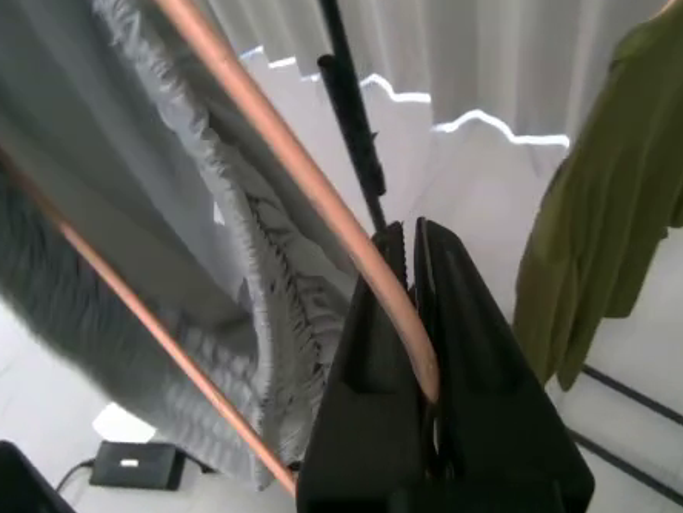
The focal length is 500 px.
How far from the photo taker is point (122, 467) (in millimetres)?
1154

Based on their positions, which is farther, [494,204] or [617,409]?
[494,204]

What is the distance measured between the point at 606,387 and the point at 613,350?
87mm

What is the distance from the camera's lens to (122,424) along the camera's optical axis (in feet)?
4.055

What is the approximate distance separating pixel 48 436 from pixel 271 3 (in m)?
1.409

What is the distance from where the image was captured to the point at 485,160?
1.430 meters

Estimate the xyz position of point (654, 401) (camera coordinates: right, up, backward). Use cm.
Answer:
(64.9, -30.0, -98.7)

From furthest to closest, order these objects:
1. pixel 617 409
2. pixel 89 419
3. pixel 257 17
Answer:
pixel 257 17 → pixel 89 419 → pixel 617 409

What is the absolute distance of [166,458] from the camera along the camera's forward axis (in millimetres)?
1141

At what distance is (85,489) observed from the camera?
1.175 m

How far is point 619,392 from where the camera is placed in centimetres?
101.6

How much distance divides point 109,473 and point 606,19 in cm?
147.4

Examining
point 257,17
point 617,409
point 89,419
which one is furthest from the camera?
point 257,17

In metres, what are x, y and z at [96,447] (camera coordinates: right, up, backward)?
(-0.590, -0.459, -1.221)

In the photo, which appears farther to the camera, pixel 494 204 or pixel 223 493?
pixel 494 204

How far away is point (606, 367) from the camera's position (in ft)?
3.438

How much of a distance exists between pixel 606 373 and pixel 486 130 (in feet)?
2.591

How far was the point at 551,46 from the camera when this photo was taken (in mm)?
1145

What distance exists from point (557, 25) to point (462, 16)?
24.8 cm

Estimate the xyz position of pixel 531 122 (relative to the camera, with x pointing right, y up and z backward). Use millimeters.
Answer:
(538, 380, -1367)

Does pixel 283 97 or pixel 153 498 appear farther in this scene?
pixel 283 97

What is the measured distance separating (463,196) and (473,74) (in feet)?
1.139

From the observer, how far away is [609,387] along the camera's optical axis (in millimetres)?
1025
